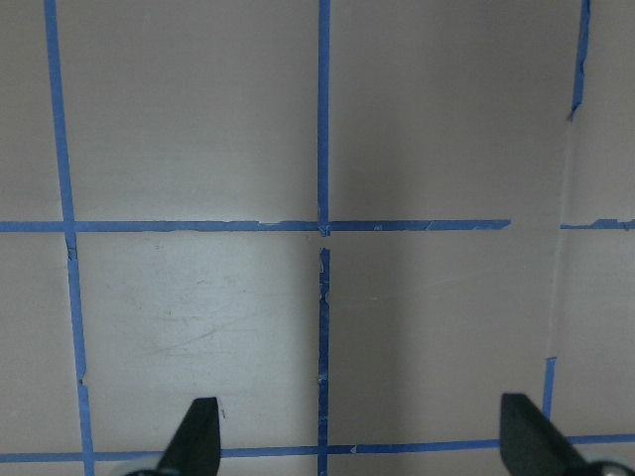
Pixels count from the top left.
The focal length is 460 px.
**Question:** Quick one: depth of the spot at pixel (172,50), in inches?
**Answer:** 16.3 in from the camera.

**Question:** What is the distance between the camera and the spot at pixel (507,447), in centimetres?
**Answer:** Maybe 13.9 cm.

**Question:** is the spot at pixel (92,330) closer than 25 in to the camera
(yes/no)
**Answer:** yes

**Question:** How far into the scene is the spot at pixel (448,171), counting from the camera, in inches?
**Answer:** Roughly 17.6 in.

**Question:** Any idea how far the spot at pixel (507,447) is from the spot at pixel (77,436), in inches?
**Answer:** ~18.5 in

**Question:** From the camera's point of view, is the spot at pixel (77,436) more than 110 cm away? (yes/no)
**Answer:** no

